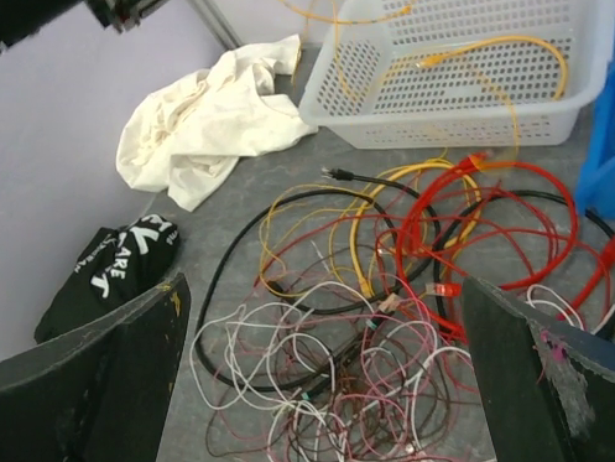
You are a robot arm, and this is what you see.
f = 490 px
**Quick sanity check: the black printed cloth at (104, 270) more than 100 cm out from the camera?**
No.

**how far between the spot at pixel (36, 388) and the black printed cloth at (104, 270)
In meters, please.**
0.692 m.

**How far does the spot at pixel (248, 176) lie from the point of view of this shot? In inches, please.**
30.1 in.

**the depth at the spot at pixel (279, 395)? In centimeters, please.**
54.1 cm.

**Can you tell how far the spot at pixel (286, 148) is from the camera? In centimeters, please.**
75.2 cm.

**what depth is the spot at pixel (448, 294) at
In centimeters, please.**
48.6 cm.

